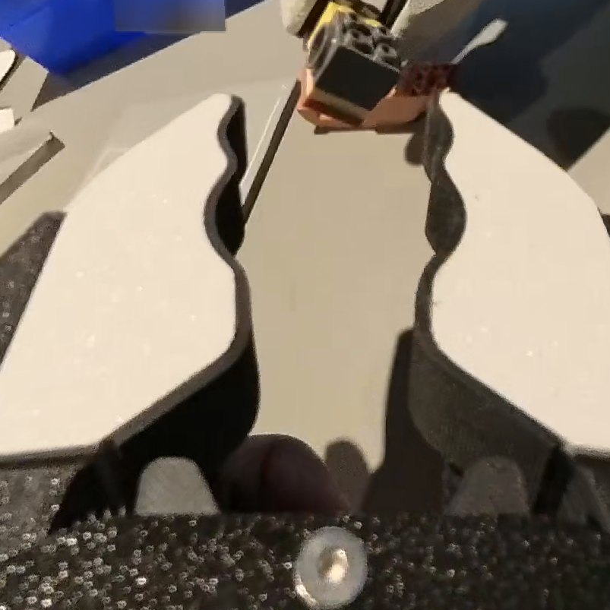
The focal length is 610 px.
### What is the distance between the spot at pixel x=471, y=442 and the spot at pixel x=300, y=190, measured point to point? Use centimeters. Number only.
18.3

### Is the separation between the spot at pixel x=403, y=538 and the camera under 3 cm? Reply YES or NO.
NO

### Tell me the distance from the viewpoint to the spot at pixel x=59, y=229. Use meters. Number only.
0.090

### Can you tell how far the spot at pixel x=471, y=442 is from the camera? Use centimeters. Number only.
7.5

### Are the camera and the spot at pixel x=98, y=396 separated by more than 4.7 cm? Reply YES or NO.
YES

